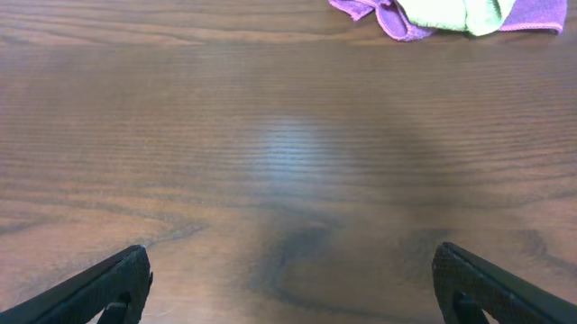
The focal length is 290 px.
Relative to the end effector, the green cloth at pixel (473, 16) falls on the right.
To be level with the green cloth at pixel (473, 16), the gripper must still advance 9.0 inches.
